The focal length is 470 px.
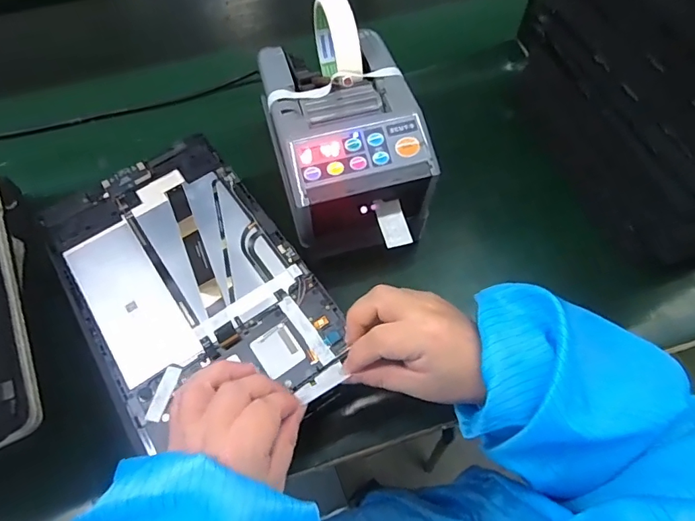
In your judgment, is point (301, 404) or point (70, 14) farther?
point (70, 14)

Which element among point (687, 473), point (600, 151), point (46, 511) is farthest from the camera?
point (600, 151)

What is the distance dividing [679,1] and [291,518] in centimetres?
40.7

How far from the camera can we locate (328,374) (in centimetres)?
30.5

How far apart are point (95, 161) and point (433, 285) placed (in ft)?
1.931

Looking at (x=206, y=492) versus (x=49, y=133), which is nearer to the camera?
(x=206, y=492)

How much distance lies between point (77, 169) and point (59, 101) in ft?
0.566

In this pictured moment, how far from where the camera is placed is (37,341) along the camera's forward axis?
1.289ft

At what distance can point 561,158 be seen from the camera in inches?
19.33

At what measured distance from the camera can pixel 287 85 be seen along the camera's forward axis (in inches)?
14.50

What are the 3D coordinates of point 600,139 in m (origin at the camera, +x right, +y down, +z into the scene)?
(0.228, -0.109, 0.422)

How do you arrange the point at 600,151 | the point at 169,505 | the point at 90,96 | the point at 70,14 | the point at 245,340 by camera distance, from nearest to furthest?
the point at 169,505 < the point at 245,340 < the point at 600,151 < the point at 90,96 < the point at 70,14

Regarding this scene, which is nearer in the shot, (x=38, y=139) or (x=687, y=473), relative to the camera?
(x=687, y=473)

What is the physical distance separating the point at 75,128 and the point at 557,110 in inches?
20.69

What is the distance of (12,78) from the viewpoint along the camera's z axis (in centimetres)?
76.3

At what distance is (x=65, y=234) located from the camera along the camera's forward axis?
364mm

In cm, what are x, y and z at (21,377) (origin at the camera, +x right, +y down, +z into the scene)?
(-21.3, 7.7, 30.6)

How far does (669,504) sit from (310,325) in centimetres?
22.4

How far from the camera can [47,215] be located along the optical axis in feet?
1.217

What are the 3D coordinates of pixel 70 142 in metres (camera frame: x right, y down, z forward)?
(-0.310, -0.132, 0.523)

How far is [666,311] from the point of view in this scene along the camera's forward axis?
0.410 metres

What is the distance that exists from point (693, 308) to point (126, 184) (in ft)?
1.634

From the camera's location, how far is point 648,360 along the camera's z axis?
30.6 centimetres
